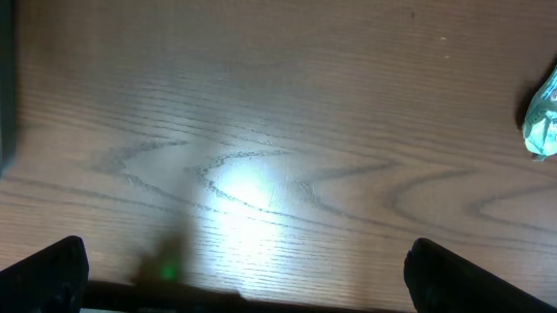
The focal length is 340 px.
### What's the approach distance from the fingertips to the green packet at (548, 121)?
Close to 0.206 m.

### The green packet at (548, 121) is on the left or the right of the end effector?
For the green packet at (548, 121), it's right.

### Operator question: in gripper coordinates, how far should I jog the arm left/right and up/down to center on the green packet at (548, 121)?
It's 0.275 m to the right and 0.046 m down.

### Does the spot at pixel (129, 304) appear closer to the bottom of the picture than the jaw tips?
Yes.

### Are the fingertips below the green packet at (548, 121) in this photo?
Yes.

